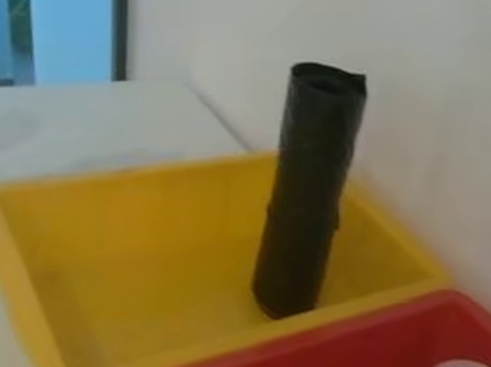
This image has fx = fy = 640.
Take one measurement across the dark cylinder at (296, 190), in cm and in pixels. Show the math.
Real size ≈ 4.0 cm
Endpoints: (273, 186), (339, 198)
Size in the image = √((339 - 273)² + (198 - 186)²) = 67 px
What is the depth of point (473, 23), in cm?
36.9
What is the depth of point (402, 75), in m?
0.43
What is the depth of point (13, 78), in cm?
206.0
